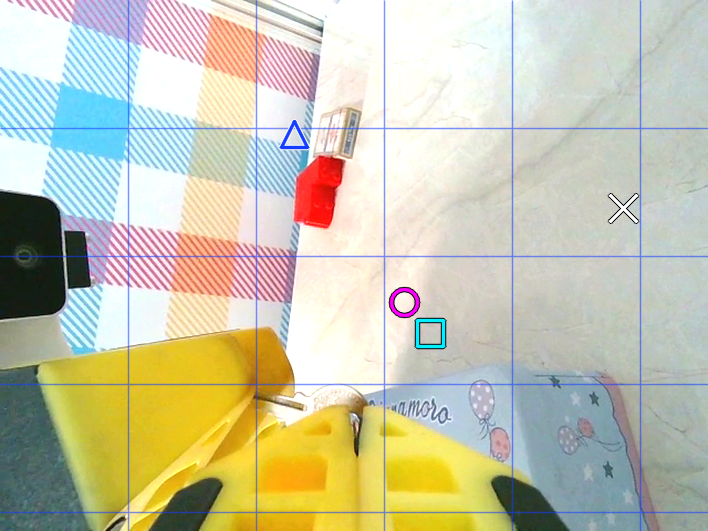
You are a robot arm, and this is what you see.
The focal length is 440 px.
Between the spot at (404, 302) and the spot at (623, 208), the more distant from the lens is the spot at (404, 302).
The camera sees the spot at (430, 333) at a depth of 13.7 inches.
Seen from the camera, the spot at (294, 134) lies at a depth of 28.8 inches.
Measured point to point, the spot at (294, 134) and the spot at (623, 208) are 23.3 inches apart.
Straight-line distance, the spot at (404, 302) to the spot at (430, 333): 1.9 inches.
